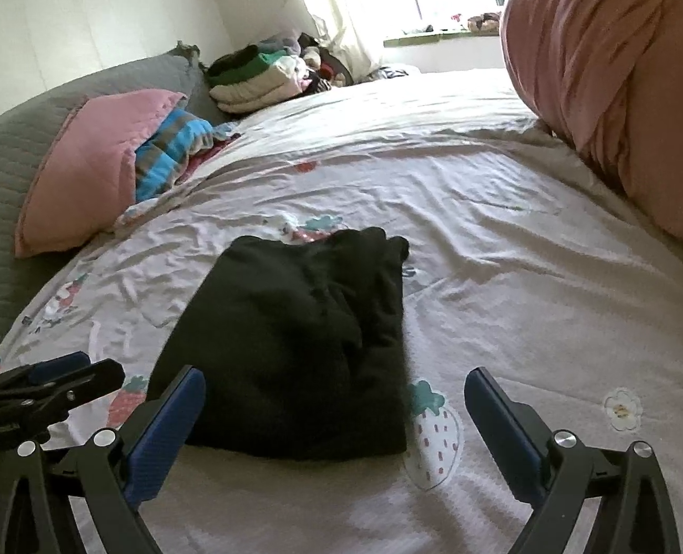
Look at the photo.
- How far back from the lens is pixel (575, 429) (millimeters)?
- approximately 150 mm
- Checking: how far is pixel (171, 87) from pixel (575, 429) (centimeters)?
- approximately 185.0 cm
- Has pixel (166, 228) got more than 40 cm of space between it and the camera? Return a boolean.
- true
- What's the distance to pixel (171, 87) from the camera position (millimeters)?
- approximately 1269 mm
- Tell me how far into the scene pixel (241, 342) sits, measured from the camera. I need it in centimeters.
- approximately 22.5 cm
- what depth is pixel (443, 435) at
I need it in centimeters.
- approximately 17.5 cm
